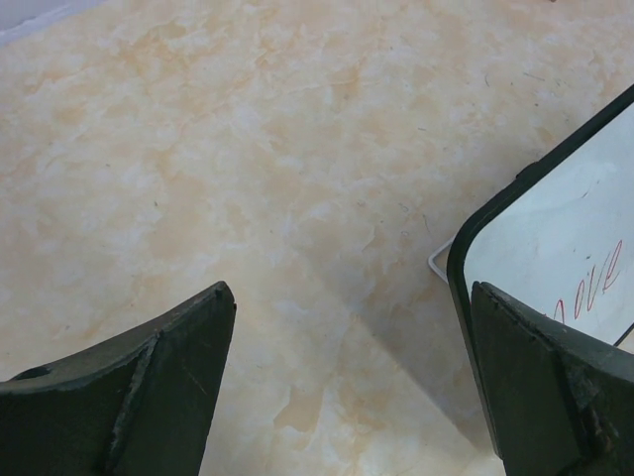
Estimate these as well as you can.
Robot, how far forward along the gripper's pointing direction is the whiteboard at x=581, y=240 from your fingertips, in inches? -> I'd say 2.3 inches.
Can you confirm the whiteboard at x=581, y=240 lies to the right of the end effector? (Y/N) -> Y
